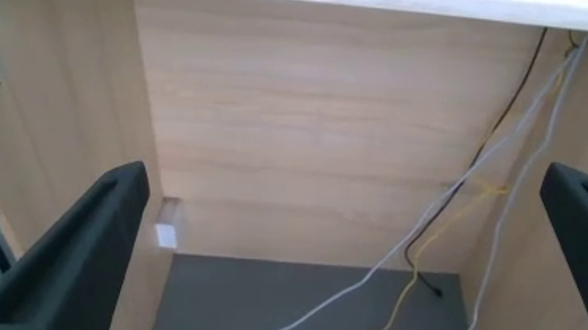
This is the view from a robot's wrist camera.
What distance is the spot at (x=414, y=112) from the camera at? Around 1020 mm.
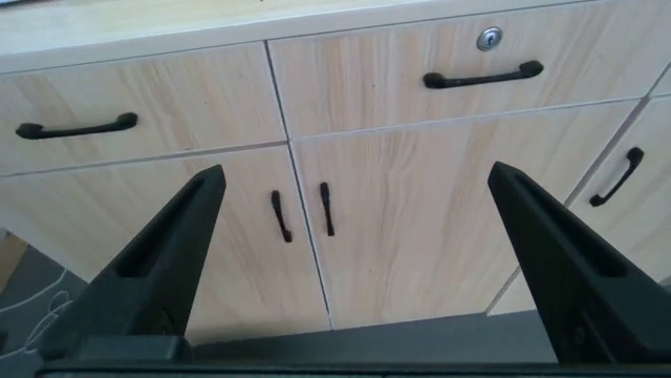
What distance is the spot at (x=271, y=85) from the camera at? Around 376 mm.
